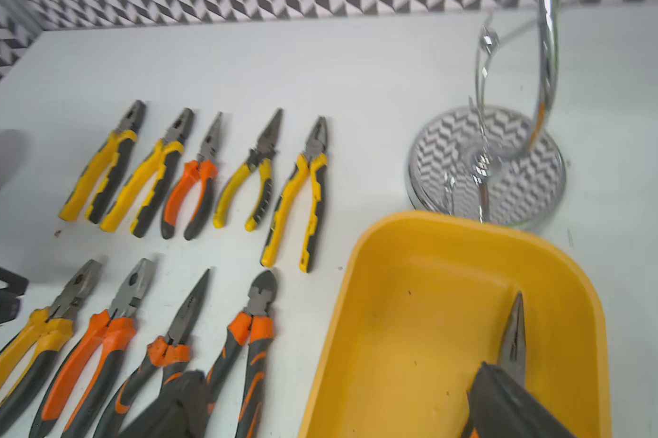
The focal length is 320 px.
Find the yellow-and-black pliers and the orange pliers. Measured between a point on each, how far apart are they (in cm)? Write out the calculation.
Yellow-and-black pliers: pixel (114, 153), depth ≈ 42.3 cm
Orange pliers: pixel (200, 169), depth ≈ 37.8 cm
Difference in the image plane ≈ 13.4 cm
Depth difference = 42.3 - 37.8 = 4.5 cm
Distance = √(difference in the image plane² + depth difference²) = √(13.4² + 4.5²) = 14.1 cm
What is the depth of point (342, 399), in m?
0.245
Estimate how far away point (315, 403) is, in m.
0.201
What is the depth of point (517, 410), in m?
0.068
